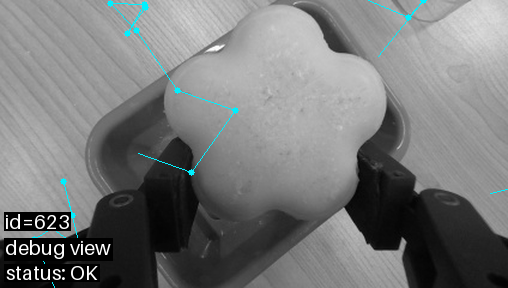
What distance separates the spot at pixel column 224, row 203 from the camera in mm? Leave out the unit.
74
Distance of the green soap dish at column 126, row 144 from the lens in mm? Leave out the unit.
117
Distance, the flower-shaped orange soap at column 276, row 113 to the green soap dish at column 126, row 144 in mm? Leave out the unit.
81
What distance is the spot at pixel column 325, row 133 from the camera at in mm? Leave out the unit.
71
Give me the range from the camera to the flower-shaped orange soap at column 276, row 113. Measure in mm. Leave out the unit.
68
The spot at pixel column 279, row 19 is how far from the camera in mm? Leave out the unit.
68
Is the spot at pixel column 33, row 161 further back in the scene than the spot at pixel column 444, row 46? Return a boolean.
False
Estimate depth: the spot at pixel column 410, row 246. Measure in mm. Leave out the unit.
69
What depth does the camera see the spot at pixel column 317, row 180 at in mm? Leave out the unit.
72
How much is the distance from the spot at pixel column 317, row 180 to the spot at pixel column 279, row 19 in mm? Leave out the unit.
44
